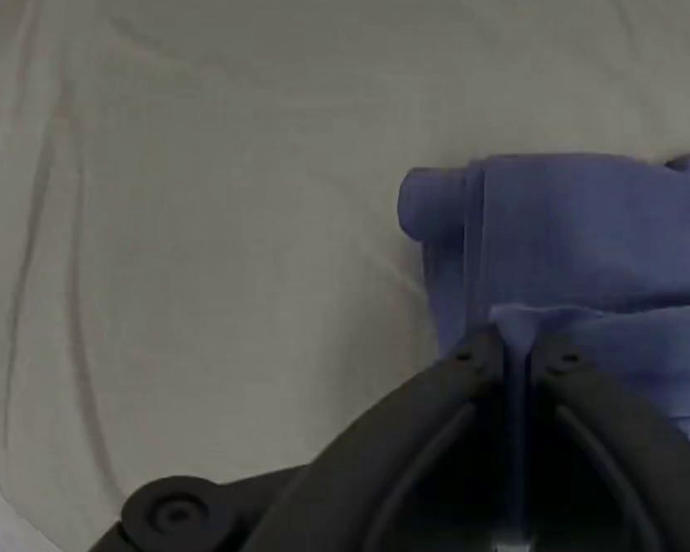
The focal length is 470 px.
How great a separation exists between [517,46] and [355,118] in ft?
0.298

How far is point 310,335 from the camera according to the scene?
0.183 meters

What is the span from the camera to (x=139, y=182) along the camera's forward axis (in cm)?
24.2

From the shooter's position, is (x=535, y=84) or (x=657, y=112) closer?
(x=657, y=112)

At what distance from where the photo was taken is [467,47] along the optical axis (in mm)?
213

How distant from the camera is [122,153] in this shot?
25.6 centimetres

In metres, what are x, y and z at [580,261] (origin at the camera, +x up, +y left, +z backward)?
(0.002, -0.078, -0.145)

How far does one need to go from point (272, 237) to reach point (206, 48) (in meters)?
0.153

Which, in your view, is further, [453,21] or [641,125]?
[453,21]

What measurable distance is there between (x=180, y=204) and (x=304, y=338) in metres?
0.094

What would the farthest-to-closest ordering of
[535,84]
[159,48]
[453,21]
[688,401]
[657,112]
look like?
[159,48] → [453,21] → [535,84] → [657,112] → [688,401]

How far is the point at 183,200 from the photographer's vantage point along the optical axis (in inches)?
8.95

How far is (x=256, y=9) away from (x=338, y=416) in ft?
0.822

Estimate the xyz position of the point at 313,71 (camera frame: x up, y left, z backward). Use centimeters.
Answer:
(10.5, 2.1, -23.7)

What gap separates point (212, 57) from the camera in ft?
0.880

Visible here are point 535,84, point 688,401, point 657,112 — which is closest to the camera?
point 688,401

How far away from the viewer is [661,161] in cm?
16.0

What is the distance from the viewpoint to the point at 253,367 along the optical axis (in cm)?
18.5

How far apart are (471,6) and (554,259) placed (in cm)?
16.5

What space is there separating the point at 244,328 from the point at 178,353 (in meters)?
0.034

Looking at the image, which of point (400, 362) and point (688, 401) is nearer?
point (688, 401)

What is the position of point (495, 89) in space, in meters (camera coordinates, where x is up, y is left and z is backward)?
(0.086, -0.068, -0.197)

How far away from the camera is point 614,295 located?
0.459 feet
